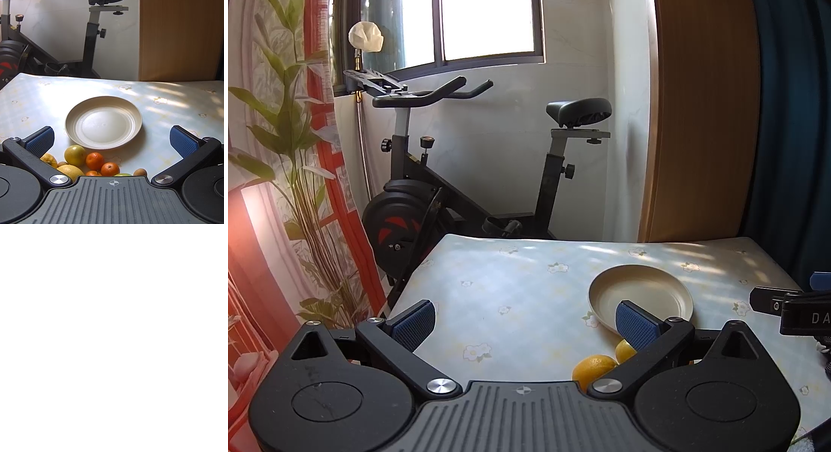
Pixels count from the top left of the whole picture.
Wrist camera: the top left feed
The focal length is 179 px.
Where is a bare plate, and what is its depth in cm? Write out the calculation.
Position in the image: (72, 119)
Edges: (65, 122), (142, 122)
Size in the image = 142 − 65 = 77 px
Physical size ≈ 19.5 cm
Depth = focal length × physical size ÷ size in the image = 179 × 19.5 ÷ 77 = 45.3 cm
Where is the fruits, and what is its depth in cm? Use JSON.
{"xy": [94, 162], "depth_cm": 33.5}
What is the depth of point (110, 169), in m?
0.317
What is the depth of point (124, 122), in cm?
46.0
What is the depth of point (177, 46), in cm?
59.1
